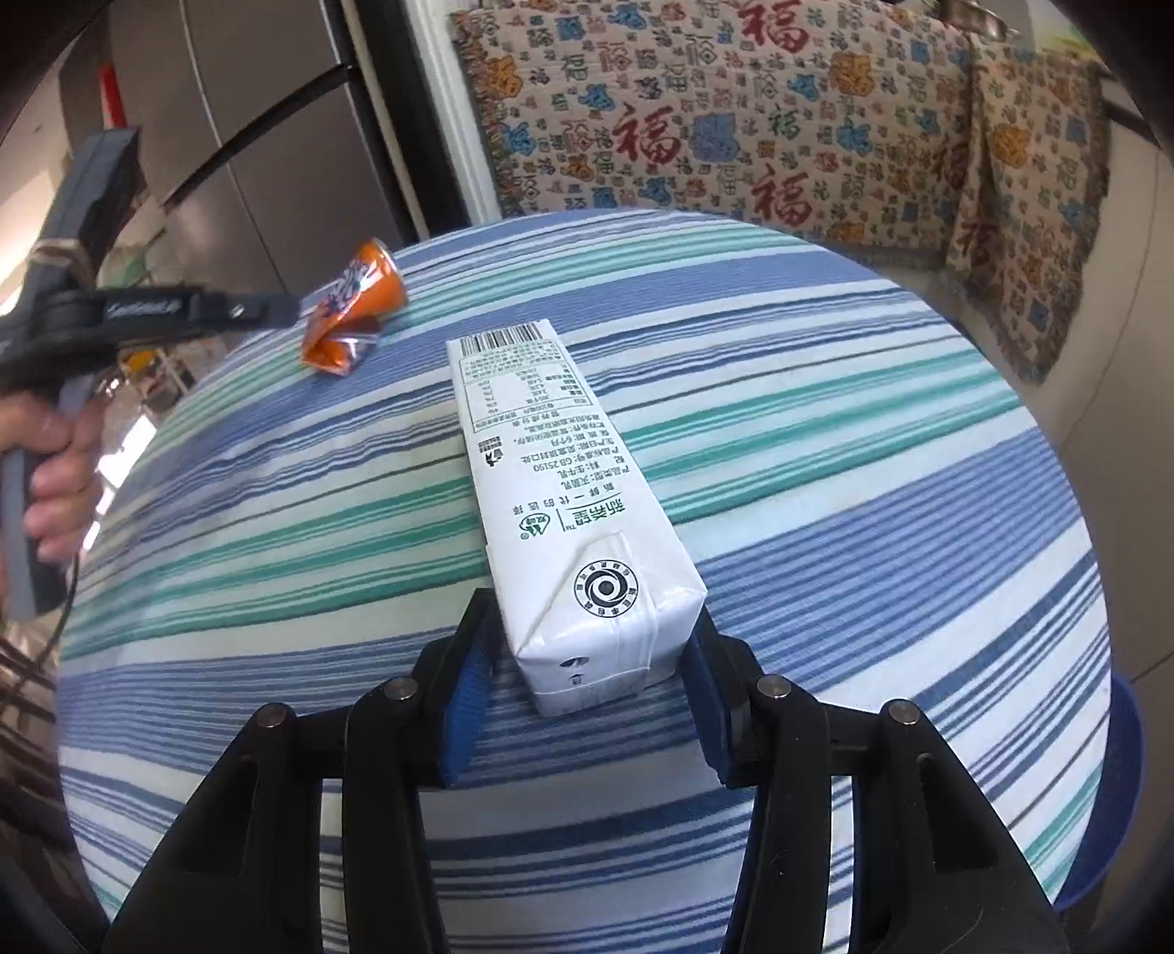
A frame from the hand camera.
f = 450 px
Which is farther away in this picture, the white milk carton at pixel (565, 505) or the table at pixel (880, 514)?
The table.

